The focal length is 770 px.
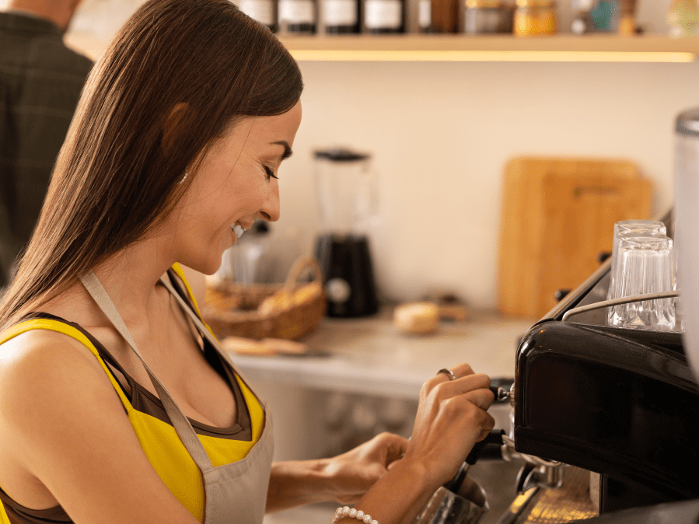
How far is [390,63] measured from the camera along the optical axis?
7.47 ft

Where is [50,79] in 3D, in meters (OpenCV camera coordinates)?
(-0.66, -0.40, 1.70)

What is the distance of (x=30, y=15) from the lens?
171 cm

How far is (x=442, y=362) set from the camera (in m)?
1.88

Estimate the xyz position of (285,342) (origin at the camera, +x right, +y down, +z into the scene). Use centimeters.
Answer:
(-17, 21, 200)

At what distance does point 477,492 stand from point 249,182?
1.45 feet

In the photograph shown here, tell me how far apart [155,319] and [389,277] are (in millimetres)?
1472

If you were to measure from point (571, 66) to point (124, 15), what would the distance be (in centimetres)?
141

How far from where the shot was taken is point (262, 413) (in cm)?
103

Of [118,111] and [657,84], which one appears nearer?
[118,111]

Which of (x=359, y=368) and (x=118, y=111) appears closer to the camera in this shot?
(x=118, y=111)

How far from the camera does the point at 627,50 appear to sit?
71.8 inches

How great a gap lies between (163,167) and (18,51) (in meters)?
1.14

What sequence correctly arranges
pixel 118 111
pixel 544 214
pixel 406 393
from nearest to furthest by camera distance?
pixel 118 111, pixel 406 393, pixel 544 214

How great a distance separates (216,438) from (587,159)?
1.53 metres

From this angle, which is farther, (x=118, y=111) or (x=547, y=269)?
(x=547, y=269)

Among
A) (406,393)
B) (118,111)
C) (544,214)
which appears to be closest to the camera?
(118,111)

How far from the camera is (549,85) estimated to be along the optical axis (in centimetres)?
211

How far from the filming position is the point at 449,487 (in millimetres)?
877

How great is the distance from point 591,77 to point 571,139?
0.17 metres

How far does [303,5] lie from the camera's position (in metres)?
2.17

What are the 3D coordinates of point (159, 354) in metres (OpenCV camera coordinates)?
(-0.24, 0.12, 0.96)

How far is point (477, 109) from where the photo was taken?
220 cm
